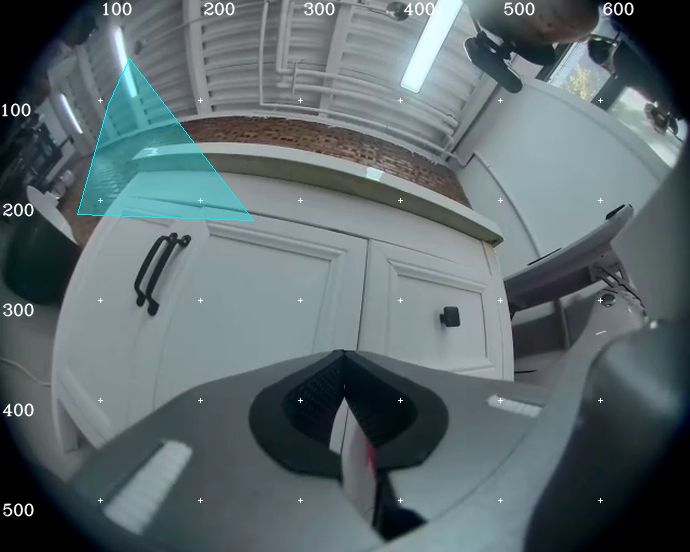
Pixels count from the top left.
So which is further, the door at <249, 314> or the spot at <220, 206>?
the spot at <220, 206>
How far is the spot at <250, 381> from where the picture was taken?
about 6.1 cm
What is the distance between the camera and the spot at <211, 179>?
about 23.6 cm
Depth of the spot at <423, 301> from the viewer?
about 23.0 cm
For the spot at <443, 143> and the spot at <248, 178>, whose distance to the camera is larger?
the spot at <443, 143>
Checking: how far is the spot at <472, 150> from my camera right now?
about 133.8 cm
